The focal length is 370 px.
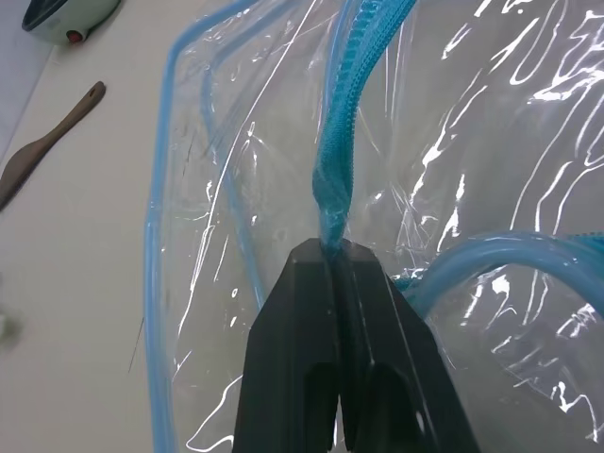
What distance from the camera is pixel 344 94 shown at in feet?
0.258

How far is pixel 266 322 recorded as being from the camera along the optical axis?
6.6cm

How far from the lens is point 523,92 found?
141 millimetres

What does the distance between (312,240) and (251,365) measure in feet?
0.108

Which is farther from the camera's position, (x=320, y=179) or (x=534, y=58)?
(x=534, y=58)

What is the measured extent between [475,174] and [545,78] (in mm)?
46

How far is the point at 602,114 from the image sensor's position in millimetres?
121

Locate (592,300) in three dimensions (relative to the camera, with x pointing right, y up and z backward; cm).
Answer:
(6.2, -1.6, -7.9)

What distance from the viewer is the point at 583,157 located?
116 millimetres

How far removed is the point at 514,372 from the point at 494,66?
0.390ft

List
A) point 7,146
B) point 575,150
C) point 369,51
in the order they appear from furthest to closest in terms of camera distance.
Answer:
point 7,146 > point 575,150 > point 369,51

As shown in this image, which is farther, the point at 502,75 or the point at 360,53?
the point at 502,75

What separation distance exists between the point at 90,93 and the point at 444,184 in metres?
0.414

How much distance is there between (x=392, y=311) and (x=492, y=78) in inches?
5.08

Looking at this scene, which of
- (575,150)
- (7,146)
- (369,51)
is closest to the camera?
(369,51)

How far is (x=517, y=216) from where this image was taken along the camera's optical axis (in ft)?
0.370

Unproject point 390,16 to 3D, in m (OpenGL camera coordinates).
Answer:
(0.019, 0.045, -0.078)

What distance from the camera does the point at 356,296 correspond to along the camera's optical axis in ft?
0.224

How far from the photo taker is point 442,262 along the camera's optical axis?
0.335 feet

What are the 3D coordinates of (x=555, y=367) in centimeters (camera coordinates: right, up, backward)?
(6.8, -3.8, -9.9)

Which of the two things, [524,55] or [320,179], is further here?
[524,55]

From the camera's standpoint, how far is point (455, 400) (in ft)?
0.193
